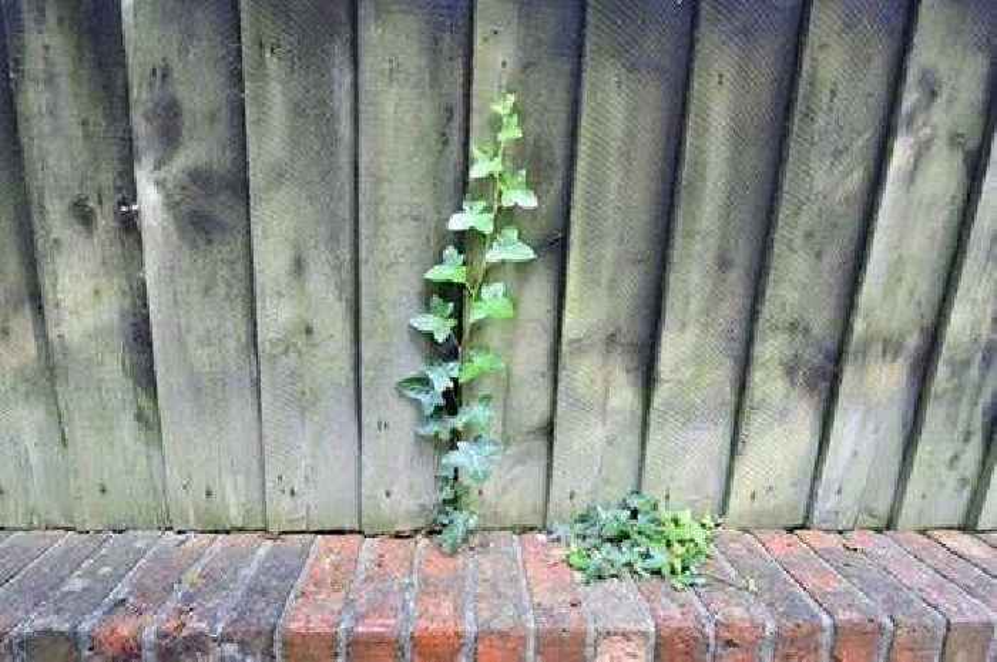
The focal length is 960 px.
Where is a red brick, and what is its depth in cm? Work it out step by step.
Position in the image: (950, 567)
Endpoints: (892, 531), (996, 597)
Size in pixels = √((996 - 892)² + (597 - 531)²) = 123 px
True size ≈ 15.5 cm
Distance from the camera = focal length × true size / size in pixels = 960 × 15.5 / 123 = 121.0 cm
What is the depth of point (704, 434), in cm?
123.4
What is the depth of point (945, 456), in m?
1.27
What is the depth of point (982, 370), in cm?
123.2
